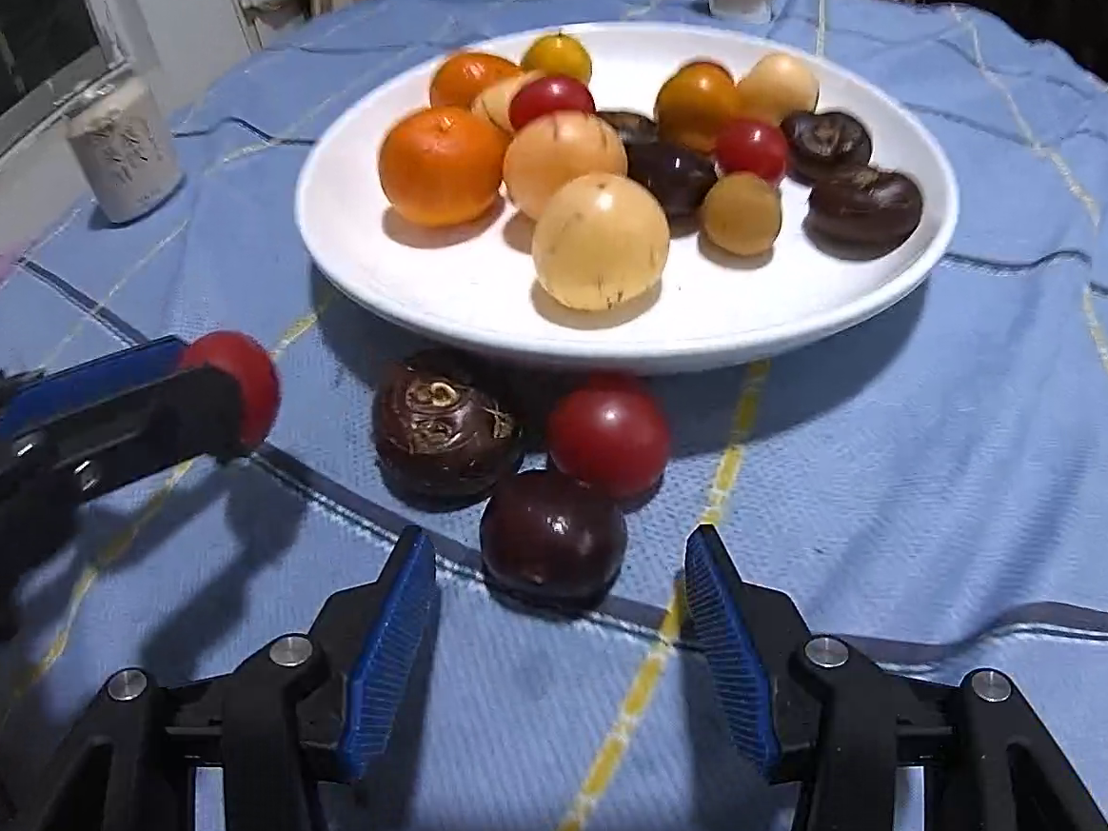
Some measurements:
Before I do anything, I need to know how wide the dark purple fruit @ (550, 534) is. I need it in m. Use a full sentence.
The real-world width of the dark purple fruit @ (550, 534) is close to 0.031 m.
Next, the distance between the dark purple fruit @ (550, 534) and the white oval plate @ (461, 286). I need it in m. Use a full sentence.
Measured in 3D, the distance from the dark purple fruit @ (550, 534) to the white oval plate @ (461, 286) is 0.102 m.
